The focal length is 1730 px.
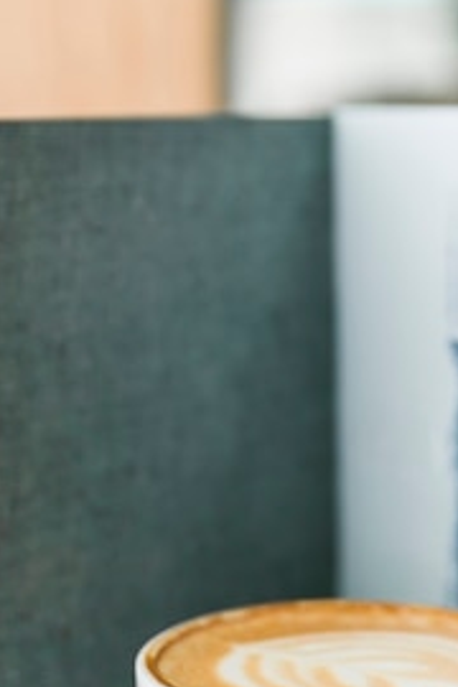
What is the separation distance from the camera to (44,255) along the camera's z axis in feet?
1.88

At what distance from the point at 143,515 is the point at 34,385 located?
0.07 m

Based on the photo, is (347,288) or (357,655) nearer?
(357,655)

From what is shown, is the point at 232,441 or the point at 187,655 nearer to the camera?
the point at 187,655

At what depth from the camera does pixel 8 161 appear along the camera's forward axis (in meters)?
0.56

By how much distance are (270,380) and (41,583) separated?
135 millimetres

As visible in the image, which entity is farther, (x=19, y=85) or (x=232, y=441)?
(x=19, y=85)

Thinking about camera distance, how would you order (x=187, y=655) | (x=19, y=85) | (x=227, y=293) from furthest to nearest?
(x=19, y=85)
(x=227, y=293)
(x=187, y=655)

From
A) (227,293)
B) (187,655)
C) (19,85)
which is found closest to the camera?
(187,655)

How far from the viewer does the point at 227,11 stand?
104cm

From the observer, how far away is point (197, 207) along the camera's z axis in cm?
63

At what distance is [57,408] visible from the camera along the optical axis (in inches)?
22.8

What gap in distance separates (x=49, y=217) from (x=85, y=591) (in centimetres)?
13

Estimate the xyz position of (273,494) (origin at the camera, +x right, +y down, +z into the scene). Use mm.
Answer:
(17, 59, 669)

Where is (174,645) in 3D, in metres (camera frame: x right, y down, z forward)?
(-0.02, 0.09, 0.53)

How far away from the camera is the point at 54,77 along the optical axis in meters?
0.98

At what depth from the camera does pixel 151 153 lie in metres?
0.61

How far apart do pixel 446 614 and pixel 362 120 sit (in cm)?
20

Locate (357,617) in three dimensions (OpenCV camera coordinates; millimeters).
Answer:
(42, 90, 563)

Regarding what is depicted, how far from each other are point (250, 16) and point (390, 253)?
2160mm

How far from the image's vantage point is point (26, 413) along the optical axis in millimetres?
571

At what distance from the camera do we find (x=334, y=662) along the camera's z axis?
1.72ft

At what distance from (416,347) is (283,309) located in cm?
5
